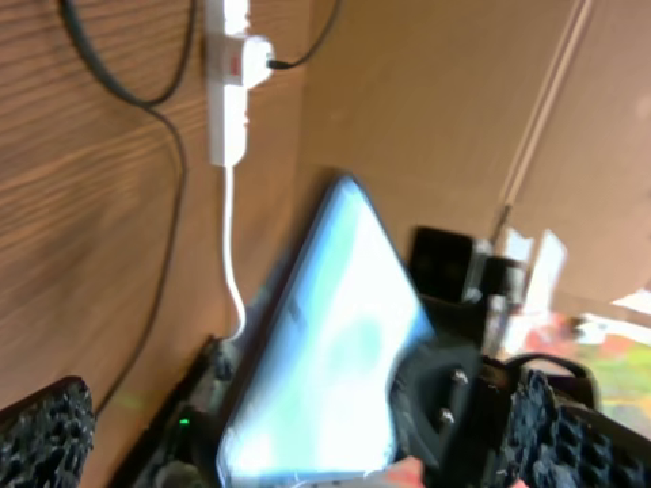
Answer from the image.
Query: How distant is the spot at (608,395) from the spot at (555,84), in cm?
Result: 75.0
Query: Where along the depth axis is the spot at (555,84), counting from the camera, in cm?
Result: 76.0
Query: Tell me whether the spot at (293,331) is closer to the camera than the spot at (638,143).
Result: Yes.
